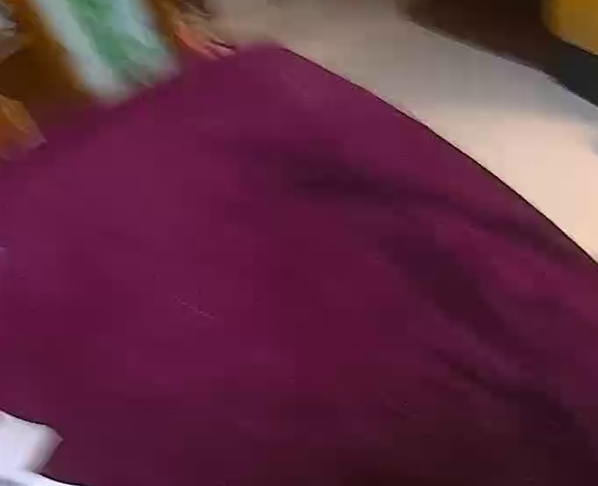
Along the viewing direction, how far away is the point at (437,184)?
Around 27.2 cm.
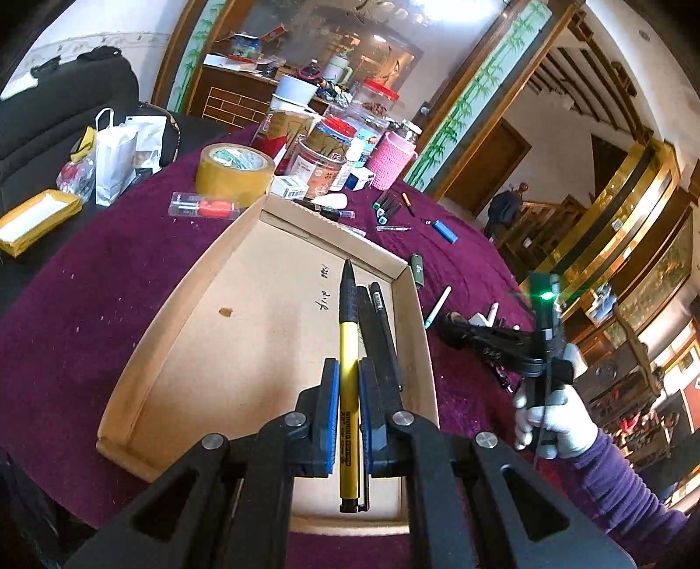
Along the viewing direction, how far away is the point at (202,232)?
Around 26.1 cm.
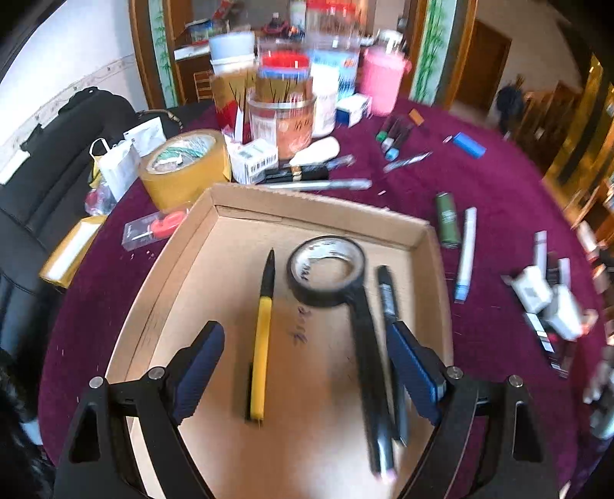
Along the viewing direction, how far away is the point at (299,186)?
Around 25.4 cm.
